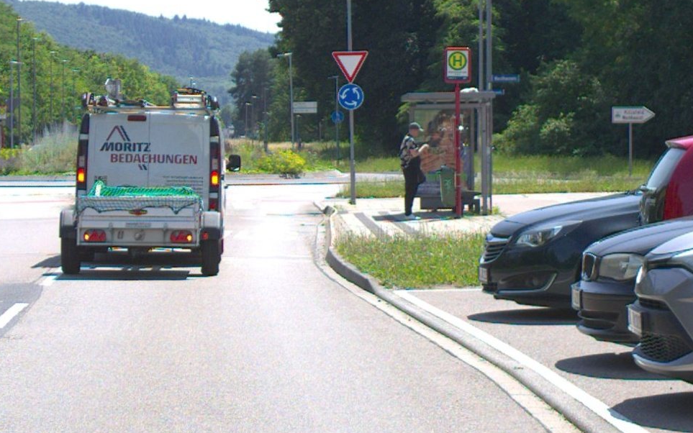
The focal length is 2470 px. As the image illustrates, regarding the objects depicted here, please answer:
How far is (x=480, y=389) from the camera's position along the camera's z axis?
15.3 metres

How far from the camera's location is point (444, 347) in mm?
18413

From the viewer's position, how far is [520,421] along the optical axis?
1367 cm

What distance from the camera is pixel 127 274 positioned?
2920 centimetres

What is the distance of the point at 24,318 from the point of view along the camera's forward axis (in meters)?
21.5

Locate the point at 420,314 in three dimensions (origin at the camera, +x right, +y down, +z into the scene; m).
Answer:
(0.65, 0.87, 21.92)

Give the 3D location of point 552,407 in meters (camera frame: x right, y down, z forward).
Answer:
(1.19, 1.10, 14.43)

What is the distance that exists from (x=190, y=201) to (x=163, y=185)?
3.54m

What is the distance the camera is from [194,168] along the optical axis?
99.5 ft

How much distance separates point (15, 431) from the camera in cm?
1317

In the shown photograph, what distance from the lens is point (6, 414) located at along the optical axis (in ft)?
45.5

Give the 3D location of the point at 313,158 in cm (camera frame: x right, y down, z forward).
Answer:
(-107, -185, 7946)

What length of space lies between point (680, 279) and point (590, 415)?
1079 mm

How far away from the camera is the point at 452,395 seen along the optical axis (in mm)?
14903

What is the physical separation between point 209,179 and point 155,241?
3589 millimetres
